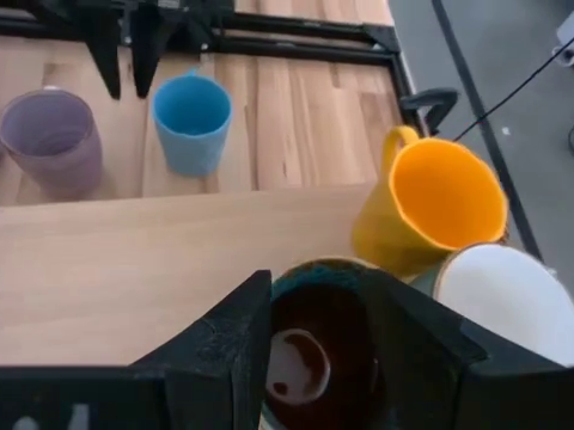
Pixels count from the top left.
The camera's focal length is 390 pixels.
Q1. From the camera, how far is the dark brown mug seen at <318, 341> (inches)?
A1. Maybe 11.0 inches.

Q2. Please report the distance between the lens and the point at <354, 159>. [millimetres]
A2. It's roughly 569 millimetres from the lens.

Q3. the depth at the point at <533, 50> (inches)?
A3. Its depth is about 92.9 inches.

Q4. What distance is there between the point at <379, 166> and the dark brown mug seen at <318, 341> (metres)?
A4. Roughly 0.355 metres.

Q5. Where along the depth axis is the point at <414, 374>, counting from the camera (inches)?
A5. Around 3.0 inches.

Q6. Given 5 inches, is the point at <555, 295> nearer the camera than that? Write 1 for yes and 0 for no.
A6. 0

